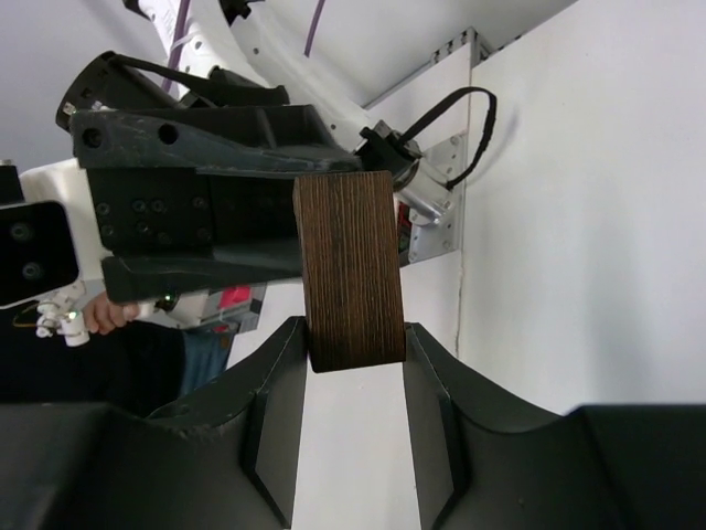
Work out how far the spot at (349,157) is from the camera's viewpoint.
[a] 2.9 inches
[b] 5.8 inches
[b] 5.8 inches

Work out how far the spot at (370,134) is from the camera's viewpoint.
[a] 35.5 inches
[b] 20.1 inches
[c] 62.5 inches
[b] 20.1 inches

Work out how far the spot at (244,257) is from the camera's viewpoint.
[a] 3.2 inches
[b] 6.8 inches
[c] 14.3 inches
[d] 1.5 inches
[b] 6.8 inches

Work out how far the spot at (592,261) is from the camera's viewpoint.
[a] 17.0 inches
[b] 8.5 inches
[a] 17.0 inches

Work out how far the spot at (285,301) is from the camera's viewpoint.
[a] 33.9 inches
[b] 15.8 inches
[a] 33.9 inches

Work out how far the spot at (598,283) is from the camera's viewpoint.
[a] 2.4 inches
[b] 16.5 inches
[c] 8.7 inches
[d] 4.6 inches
[b] 16.5 inches

